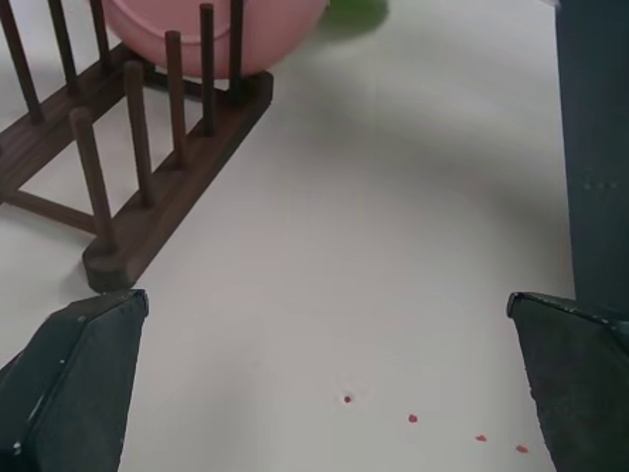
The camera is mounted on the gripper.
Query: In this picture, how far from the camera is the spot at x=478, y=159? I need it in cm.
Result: 37.1cm.
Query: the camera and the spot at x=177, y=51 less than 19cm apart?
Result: No.
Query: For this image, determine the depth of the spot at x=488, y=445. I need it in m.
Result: 0.228m.
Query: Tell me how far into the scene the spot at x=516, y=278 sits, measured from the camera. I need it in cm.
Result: 29.9cm.
